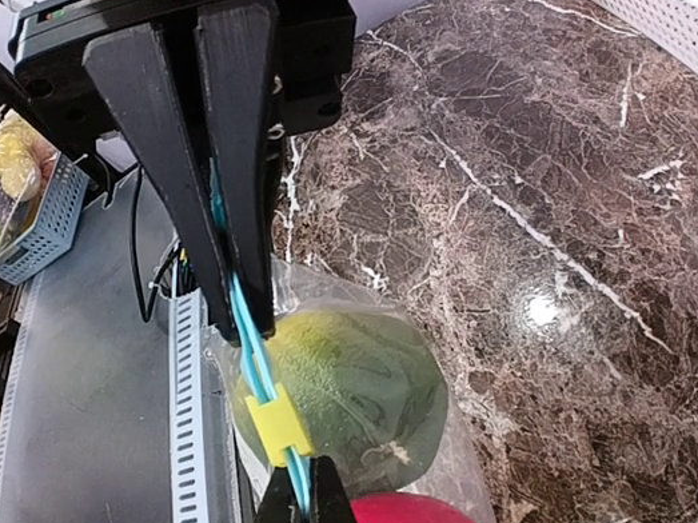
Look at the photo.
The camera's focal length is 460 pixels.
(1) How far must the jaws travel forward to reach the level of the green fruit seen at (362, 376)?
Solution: 39 mm
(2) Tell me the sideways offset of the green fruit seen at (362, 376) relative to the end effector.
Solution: right 17 mm
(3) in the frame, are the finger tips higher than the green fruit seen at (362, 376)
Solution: no
